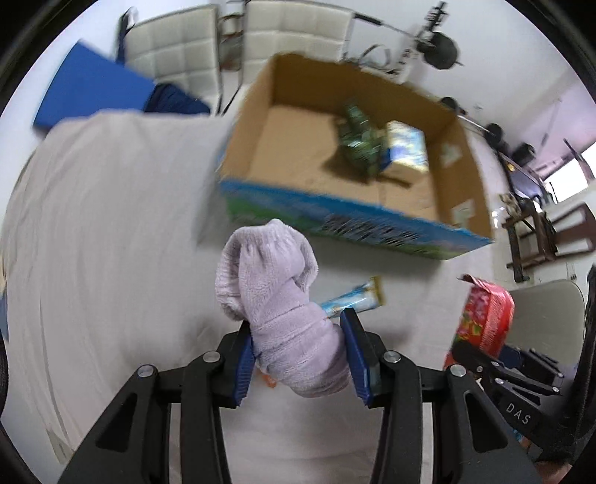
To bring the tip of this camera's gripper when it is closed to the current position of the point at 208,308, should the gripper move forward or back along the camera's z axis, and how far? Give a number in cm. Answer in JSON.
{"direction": "forward", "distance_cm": 17.2}

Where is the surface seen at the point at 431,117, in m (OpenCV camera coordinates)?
(0.290, -0.288, 0.370)

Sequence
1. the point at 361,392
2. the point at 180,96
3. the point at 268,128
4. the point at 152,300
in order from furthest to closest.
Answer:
the point at 180,96 → the point at 268,128 → the point at 152,300 → the point at 361,392

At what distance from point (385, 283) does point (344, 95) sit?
380 mm

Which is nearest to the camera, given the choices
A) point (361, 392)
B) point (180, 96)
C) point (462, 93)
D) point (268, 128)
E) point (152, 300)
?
point (361, 392)

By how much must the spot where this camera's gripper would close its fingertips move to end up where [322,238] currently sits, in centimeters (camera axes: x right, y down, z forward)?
(4.0, -5.4, 23.0)

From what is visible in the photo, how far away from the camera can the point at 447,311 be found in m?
0.375

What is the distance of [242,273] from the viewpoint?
0.327 ft

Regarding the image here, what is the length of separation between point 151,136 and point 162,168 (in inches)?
4.19

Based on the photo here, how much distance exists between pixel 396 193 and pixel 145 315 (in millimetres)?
488

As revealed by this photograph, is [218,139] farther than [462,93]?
No

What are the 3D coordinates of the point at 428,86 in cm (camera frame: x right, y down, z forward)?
(135.6, -168.9, 159.7)

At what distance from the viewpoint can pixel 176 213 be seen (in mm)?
330

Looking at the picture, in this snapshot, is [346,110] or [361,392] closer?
[361,392]

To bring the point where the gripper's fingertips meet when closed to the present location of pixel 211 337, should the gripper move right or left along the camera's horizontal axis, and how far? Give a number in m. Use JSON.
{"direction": "left", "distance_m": 0.121}

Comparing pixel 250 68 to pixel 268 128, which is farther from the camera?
pixel 250 68

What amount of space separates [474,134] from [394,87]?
267.9 centimetres

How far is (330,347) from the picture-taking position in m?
0.094

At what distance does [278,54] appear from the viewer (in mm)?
304

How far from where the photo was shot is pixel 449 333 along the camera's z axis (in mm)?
364

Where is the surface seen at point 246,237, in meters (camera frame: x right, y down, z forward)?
(-0.023, -0.006, 0.104)

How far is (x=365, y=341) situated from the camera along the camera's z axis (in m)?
0.087

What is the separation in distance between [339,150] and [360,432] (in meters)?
0.519

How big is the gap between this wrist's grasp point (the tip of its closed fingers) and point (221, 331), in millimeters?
213

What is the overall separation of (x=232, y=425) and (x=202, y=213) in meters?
0.334

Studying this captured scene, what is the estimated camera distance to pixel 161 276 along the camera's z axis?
0.299 metres

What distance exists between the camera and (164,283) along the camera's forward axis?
298 millimetres
